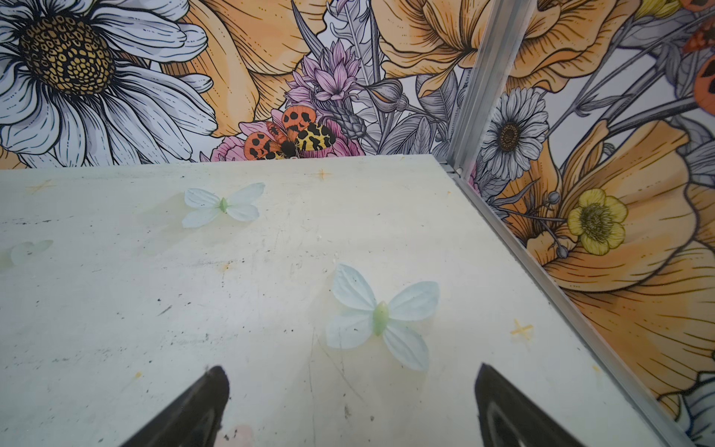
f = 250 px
Please determine whether the printed pale butterfly at 380,317 is closer to the camera than point 598,333.

yes

Pick the nearer of point 75,345 and point 473,85.

point 75,345

Out of point 352,224 and point 297,396, which one is the farther away?

point 352,224

